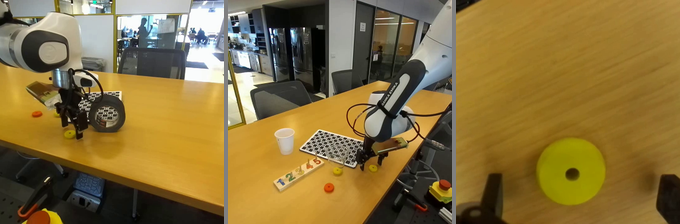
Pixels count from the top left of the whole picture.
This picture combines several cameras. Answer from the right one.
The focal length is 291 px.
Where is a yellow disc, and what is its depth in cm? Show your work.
Location: (569, 162)
Edges: (536, 171), (605, 171)
Apparent size = 605 − 536 = 69 px
Real size ≈ 3.5 cm
Distance from the camera = focal length × real size ÷ apparent size = 291 × 3.5 ÷ 69 = 14.8 cm
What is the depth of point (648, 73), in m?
0.149
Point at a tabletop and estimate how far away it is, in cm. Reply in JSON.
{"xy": [589, 71], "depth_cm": 14.8}
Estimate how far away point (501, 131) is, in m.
0.156
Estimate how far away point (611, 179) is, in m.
0.166
